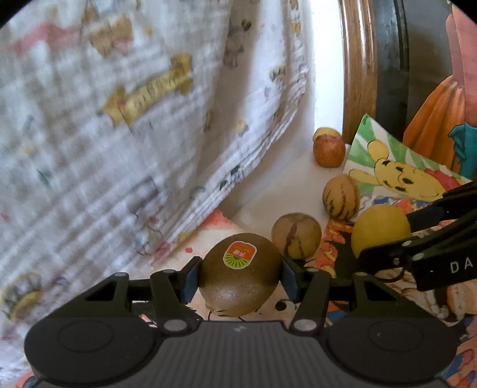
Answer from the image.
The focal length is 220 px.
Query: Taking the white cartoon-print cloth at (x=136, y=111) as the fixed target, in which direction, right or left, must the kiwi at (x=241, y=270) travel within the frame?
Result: Left
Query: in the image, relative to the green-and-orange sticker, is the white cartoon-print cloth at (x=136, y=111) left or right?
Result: Left
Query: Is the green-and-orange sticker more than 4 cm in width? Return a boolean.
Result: False
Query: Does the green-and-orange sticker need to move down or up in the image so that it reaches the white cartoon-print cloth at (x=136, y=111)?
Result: Up
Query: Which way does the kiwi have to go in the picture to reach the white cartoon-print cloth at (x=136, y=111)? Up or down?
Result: Up
